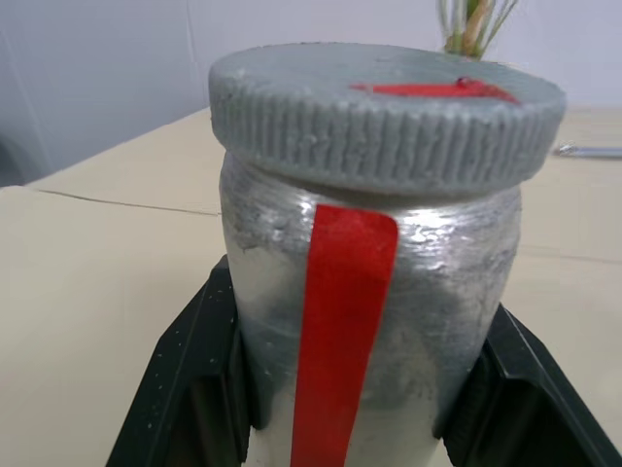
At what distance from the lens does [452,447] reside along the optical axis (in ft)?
0.223

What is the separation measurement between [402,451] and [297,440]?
0.018 metres

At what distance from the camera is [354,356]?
2.17 inches

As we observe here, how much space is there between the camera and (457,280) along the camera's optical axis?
0.054m

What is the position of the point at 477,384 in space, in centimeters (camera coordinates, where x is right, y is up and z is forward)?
(2.7, -2.5, 6.2)

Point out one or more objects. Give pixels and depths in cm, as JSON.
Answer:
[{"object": "jar", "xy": [369, 322], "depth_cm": 5.4}]

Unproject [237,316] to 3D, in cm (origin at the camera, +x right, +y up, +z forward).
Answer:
(-1.3, -1.4, 6.7)

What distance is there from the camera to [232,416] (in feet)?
0.206

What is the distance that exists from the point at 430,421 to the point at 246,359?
1.30 inches

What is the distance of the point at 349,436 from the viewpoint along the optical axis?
62 millimetres

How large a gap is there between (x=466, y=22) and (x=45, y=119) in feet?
2.761

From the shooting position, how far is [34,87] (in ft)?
2.587

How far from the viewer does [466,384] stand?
0.065m

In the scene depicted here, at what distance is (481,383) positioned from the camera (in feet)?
0.201

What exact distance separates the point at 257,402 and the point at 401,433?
0.026 metres
